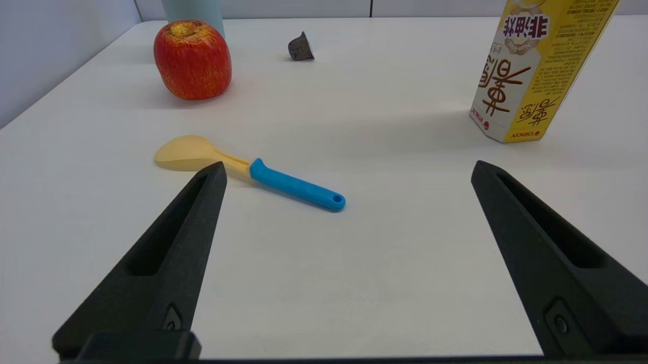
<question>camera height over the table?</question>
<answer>17.6 centimeters</answer>
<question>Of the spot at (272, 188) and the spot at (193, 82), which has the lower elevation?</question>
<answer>the spot at (272, 188)</answer>
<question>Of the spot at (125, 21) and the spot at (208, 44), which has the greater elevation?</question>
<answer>the spot at (208, 44)</answer>
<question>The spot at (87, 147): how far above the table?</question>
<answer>0.0 centimeters</answer>
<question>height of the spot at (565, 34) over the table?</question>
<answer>9.6 centimeters</answer>
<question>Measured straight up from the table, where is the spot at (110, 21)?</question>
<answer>2.8 centimeters</answer>
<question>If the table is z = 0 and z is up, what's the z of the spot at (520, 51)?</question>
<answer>7.9 centimeters</answer>
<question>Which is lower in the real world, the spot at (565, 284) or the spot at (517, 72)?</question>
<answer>the spot at (517, 72)</answer>
